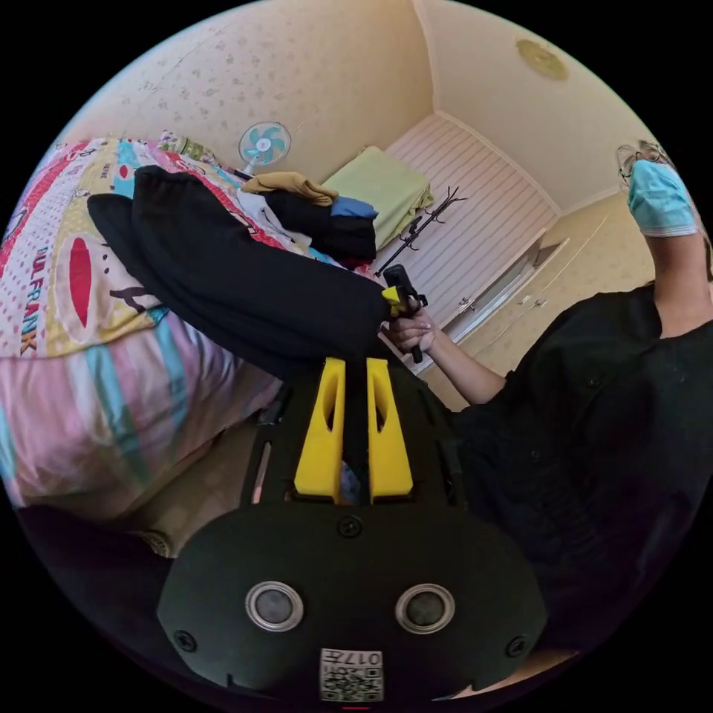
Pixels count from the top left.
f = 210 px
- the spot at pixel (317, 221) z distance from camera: 0.76 m
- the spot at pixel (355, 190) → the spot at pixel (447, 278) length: 1.70 m
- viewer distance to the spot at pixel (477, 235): 2.26 m
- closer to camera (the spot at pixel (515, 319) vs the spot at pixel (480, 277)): The spot at pixel (515, 319)
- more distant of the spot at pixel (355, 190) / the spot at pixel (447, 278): The spot at pixel (447, 278)
